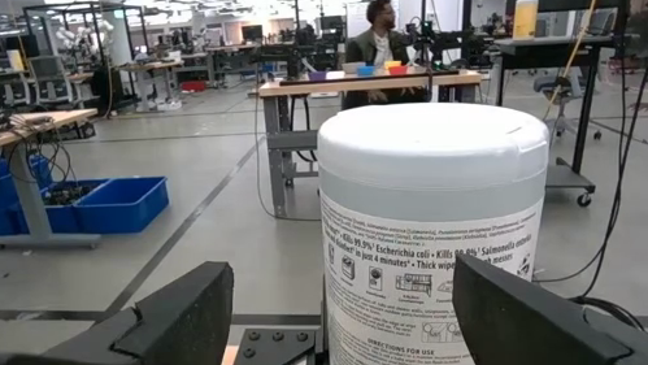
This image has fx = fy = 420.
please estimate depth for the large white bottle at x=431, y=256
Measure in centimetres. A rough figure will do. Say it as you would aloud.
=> Seventeen centimetres
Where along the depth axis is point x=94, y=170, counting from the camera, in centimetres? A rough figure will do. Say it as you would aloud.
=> Three hundred forty-six centimetres
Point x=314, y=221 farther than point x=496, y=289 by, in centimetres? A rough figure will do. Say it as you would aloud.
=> Two hundred thirty-nine centimetres
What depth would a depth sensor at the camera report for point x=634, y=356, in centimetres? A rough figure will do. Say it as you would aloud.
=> Six centimetres
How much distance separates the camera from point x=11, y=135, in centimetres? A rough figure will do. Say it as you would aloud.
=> One hundred seventy-eight centimetres
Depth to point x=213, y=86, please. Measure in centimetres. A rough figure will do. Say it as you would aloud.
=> Five hundred eighty-nine centimetres
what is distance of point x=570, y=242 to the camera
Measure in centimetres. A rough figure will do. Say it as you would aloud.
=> Two hundred six centimetres
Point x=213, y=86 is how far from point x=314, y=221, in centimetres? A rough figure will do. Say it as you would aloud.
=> Four hundred six centimetres
